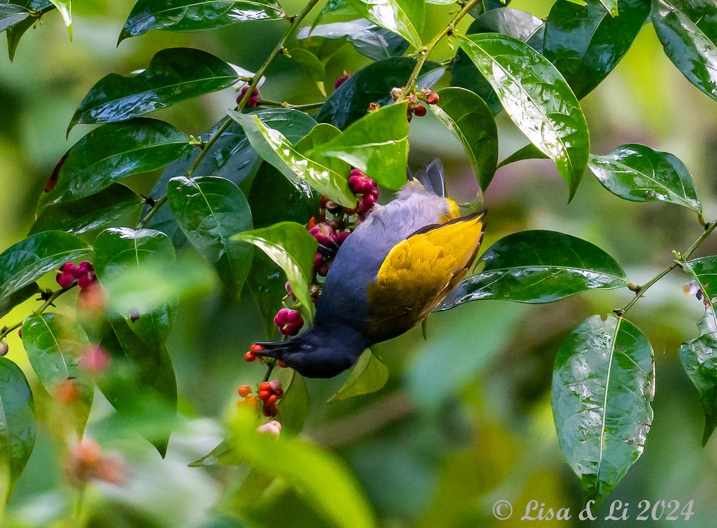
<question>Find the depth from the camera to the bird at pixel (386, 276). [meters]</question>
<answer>0.496 m</answer>
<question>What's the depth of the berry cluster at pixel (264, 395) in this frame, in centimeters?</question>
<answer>43.1 cm</answer>
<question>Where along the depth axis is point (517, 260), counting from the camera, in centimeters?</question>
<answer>45.5 cm</answer>
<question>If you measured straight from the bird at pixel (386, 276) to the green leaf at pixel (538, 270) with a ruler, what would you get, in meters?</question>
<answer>0.080 m</answer>
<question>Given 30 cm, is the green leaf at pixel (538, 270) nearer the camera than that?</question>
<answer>no</answer>
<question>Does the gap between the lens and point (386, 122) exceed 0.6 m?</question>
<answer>no</answer>
